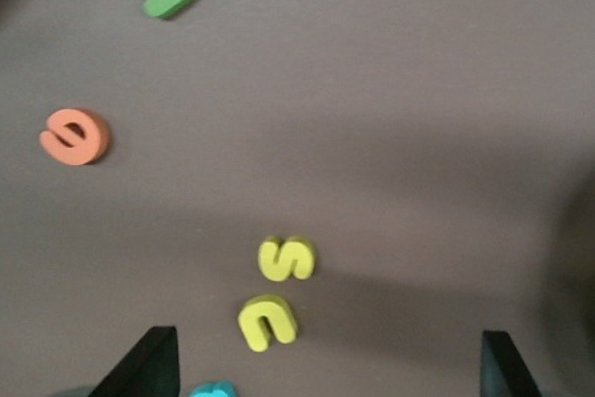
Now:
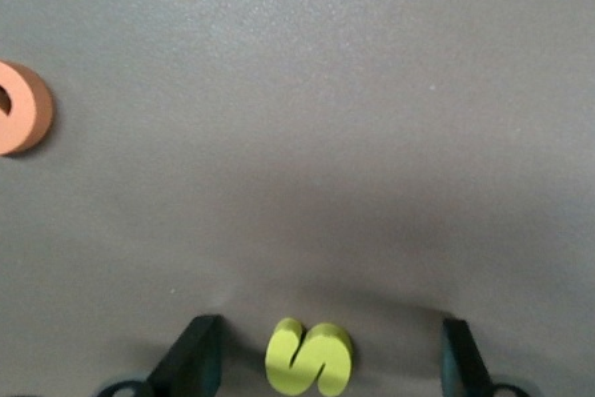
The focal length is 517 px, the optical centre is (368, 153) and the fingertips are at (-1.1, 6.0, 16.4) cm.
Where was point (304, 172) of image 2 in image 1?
[264, 141]
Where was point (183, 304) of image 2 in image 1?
[205, 237]
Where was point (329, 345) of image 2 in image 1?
[297, 247]
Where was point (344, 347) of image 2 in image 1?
[306, 247]
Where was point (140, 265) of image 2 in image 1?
[175, 218]
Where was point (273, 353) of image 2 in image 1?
[262, 257]
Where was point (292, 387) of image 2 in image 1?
[278, 276]
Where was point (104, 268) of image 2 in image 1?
[154, 223]
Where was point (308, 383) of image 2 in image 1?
[287, 272]
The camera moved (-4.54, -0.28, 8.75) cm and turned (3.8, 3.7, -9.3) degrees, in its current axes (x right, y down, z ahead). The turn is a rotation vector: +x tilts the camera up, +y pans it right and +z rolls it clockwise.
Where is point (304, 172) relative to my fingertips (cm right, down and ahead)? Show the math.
Match in image 1: (264, 141)
Lens distortion: small
Corrected for the turn = (264, 141) rotated by (-3.8, -3.7, 9.3) degrees = (230, 156)
Shift in x = 230 - 304 = -74 px
Pixels from centre = 230 - 368 = -138 px
Depth = (focal length * move right - pixels from centre * move ahead) / shift = (517 * (-4.54) - (-138) * 8.75) / (-74) = (-2347.18 - (-1207.5)) / (-74) = -1139.68 / (-74) = 15.4 cm
Right of the camera = (x - centre x) * depth / focal length = (304 - 368) * 15.4 / 517 = -1.9 cm
Down from the camera = (y - centre y) * depth / focal length = (172 - 153) * 15.4 / 517 = 0.6 cm
From the fingertips = (right, down, depth) - fingertips = (-1.9, 0.6, 15.4) - (-1.1, 6.0, 16.4) = (-0.8, -5.4, -1.0) cm
Would closing now pinch that exact spot? no
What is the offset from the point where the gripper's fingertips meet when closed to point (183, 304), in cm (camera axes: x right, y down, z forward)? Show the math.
Match in image 1: (205, 237)
Lens distortion: small
Corrected for the turn = (205, 237) rotated by (-3.8, -3.7, 9.3) degrees = (151, 244)
Shift in y = 244 - 304 = -60 px
Pixels from centre = 244 - 153 = 91 px
Depth = (focal length * move down - pixels from centre * move ahead) / shift = (517 * (-0.28) - 91 * 8.75) / (-60) = (-144.76 - 796.25) / (-60) = -941.01 / (-60) = 15.7 cm
Right of the camera = (x - centre x) * depth / focal length = (183 - 368) * 15.7 / 517 = -5.6 cm
Down from the camera = (y - centre y) * depth / focal length = (304 - 153) * 15.7 / 517 = 4.6 cm
From the fingertips = (right, down, depth) - fingertips = (-5.6, 4.6, 15.7) - (-1.1, 6.0, 16.4) = (-4.5, -1.4, -0.7) cm
Would closing now pinch that exact spot? maybe
